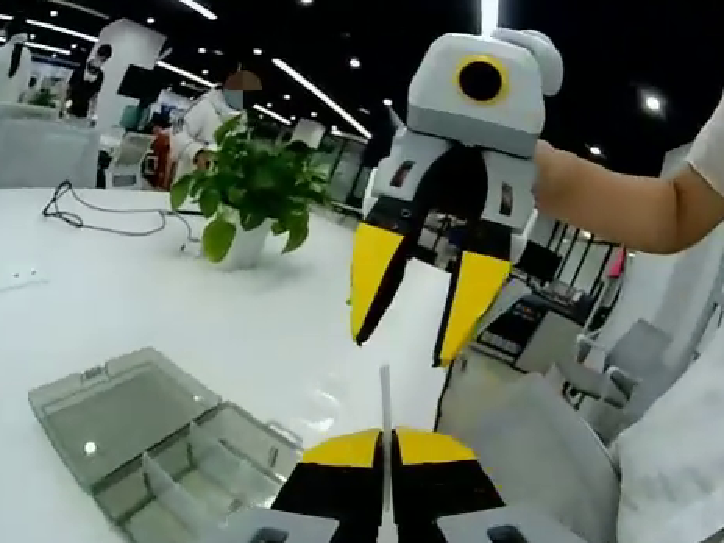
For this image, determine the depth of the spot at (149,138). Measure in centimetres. 233.9
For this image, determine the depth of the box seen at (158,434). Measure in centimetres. 20.6
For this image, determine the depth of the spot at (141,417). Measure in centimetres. 21.4
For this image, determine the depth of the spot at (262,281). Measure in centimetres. 68.5
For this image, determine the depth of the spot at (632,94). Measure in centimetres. 196.7
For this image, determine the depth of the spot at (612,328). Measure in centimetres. 197.3
